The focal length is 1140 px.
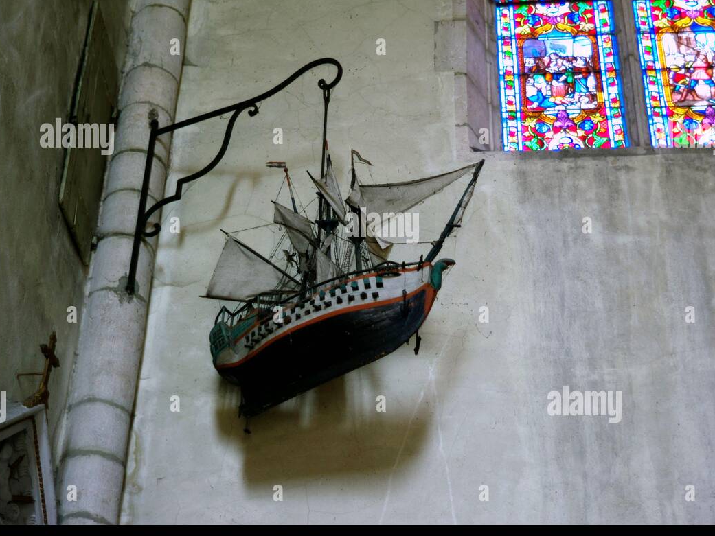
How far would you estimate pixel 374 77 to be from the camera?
6.08 metres

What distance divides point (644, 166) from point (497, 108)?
93cm

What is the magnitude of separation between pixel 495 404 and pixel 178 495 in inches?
56.4

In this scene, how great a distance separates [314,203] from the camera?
221 inches

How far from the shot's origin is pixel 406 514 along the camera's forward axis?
481 centimetres

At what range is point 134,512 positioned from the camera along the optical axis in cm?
490

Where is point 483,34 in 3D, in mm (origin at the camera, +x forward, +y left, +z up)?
(6377, -709, 1311)

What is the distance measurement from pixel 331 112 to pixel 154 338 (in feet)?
5.03

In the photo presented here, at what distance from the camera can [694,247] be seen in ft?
17.8

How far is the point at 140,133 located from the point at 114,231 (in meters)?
0.59

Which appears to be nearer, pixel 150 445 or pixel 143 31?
pixel 150 445

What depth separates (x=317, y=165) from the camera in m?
5.77

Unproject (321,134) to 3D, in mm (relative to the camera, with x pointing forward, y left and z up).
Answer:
(5886, 188, 688)

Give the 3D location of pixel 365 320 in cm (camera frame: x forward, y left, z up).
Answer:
(448, -3, -21)

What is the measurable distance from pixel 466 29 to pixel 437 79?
36cm

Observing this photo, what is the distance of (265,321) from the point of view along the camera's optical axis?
4.68m

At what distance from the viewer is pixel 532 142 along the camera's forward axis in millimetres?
6062

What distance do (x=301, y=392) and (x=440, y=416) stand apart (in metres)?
0.63

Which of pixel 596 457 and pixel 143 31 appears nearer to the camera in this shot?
pixel 596 457

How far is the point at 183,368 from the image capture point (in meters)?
5.26
